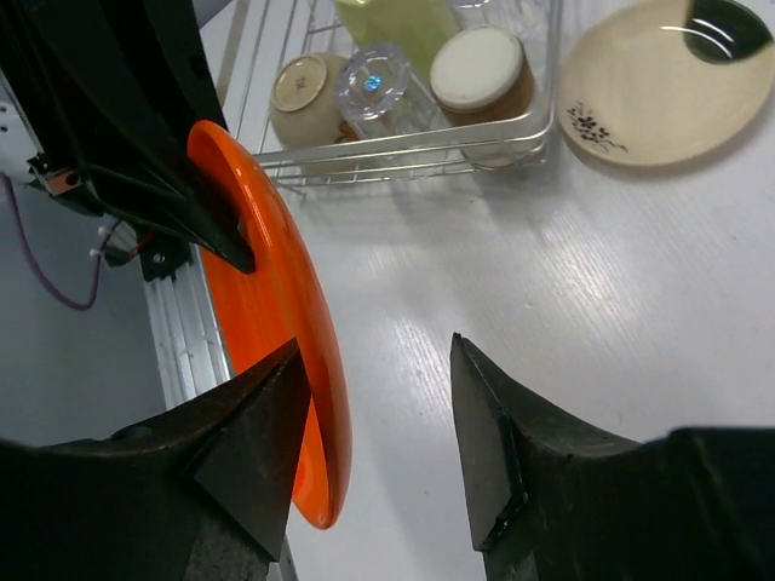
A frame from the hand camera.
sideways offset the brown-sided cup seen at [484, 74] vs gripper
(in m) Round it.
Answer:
right 0.06 metres
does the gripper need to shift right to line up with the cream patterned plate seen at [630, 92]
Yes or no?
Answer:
yes
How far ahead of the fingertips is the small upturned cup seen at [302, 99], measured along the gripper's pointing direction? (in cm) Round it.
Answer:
around 32 centimetres
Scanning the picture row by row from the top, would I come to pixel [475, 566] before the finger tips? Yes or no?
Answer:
no
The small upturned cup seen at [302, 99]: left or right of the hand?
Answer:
left
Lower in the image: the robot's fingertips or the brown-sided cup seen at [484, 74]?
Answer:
the robot's fingertips
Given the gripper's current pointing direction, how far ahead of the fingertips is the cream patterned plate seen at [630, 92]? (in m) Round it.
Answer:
around 0.29 metres
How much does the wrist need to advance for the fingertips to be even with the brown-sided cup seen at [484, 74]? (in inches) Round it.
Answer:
around 9 inches
